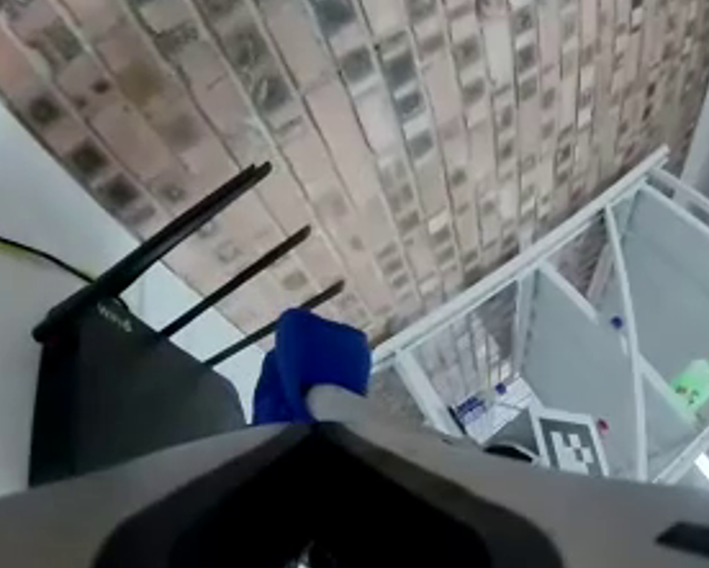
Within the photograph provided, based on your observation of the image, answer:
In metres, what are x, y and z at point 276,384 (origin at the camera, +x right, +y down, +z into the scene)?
(-0.042, 0.056, 0.209)

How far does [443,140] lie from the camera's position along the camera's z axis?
2.120 ft

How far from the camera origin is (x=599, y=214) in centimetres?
101.6

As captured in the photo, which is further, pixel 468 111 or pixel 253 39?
pixel 468 111

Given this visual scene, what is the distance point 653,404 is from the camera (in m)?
0.793

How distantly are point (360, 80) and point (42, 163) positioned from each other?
431 millimetres

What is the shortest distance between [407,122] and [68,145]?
19.44 inches

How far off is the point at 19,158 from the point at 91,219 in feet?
0.387

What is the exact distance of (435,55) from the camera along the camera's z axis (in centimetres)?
52.0

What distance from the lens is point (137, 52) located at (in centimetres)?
34.7

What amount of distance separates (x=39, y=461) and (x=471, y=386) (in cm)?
172.2

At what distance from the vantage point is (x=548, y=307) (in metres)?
1.113

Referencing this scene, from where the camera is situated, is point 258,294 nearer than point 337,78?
No

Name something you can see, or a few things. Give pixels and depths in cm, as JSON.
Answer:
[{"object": "cloth", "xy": [306, 358], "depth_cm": 21.6}, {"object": "router", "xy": [114, 379], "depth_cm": 26.6}]

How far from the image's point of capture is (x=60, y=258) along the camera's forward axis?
325 millimetres

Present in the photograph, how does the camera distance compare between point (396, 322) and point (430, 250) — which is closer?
point (430, 250)

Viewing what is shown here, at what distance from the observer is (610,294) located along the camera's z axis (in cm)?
147.8

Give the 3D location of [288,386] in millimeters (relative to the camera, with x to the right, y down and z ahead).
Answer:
(-33, 53, 195)
